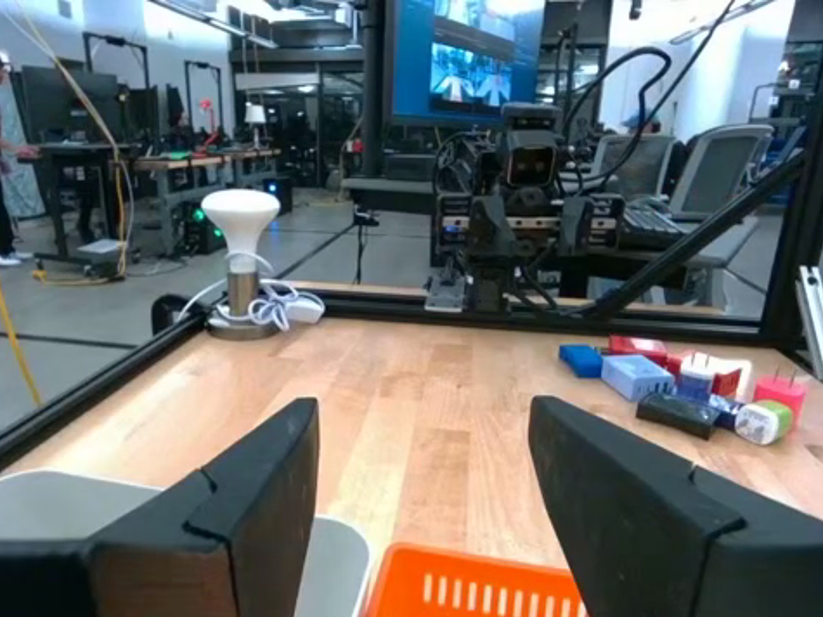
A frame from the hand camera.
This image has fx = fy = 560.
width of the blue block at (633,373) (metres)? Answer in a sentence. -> The width of the blue block at (633,373) is 0.066 metres.
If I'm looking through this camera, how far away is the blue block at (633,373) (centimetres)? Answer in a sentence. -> In camera coordinates, the blue block at (633,373) has a depth of 54.4 centimetres.
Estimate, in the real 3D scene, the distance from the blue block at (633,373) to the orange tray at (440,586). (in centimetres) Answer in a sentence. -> From the blue block at (633,373) to the orange tray at (440,586) it is 37.1 centimetres.
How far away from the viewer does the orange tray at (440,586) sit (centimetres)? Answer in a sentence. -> Relative to the camera, the orange tray at (440,586) sits at a depth of 25.6 centimetres.
